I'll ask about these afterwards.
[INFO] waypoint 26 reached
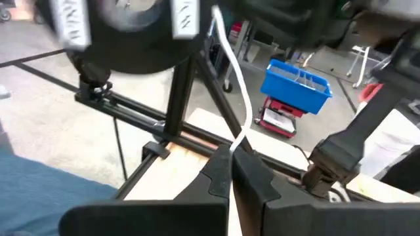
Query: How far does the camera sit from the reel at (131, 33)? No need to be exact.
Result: About 85 millimeters.
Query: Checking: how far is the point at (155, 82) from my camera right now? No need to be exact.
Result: About 2223 millimeters.
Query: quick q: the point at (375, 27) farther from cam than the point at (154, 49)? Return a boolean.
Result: True
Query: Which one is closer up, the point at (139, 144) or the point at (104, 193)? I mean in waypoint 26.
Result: The point at (104, 193).
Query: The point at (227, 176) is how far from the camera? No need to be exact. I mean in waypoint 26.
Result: About 73 millimeters.
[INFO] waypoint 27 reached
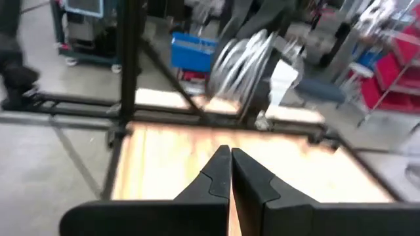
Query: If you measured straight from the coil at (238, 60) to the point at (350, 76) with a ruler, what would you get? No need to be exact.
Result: About 2537 millimeters.
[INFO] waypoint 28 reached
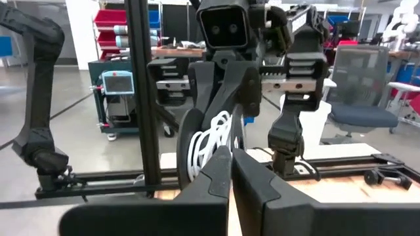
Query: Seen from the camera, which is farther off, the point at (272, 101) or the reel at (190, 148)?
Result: The point at (272, 101).
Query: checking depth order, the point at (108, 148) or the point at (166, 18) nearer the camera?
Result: The point at (108, 148).
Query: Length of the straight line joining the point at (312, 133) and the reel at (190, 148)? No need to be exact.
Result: About 1823 millimeters.
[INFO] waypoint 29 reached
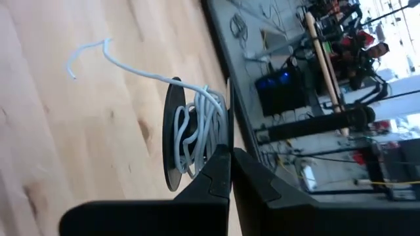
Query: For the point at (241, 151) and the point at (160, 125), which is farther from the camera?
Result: The point at (160, 125).
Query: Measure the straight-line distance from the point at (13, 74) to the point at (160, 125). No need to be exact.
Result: About 149 millimeters.
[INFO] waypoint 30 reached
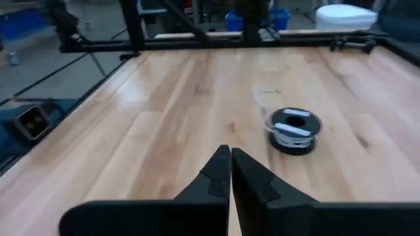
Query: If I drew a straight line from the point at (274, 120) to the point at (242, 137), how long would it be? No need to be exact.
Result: About 56 millimeters.
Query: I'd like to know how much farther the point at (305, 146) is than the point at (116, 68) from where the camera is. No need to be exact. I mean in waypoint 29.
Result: About 2499 millimeters.
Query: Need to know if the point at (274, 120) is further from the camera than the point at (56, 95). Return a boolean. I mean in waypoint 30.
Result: False
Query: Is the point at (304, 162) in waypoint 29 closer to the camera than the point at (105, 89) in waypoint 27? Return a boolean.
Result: False
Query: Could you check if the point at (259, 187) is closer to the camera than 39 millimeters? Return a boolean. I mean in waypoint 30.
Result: False
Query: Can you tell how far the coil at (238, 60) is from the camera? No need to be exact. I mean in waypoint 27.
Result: About 141 millimeters.
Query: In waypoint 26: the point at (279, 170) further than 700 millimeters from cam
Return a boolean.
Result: False
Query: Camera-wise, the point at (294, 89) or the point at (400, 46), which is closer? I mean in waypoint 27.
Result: The point at (294, 89).
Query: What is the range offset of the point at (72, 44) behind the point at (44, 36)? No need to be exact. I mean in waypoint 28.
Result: About 4477 millimeters.
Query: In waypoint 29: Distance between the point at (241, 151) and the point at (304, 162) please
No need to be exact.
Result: About 2969 millimeters.
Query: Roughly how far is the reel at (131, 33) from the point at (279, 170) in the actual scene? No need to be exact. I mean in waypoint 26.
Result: About 506 millimeters.
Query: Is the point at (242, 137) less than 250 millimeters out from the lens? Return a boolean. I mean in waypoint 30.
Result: False
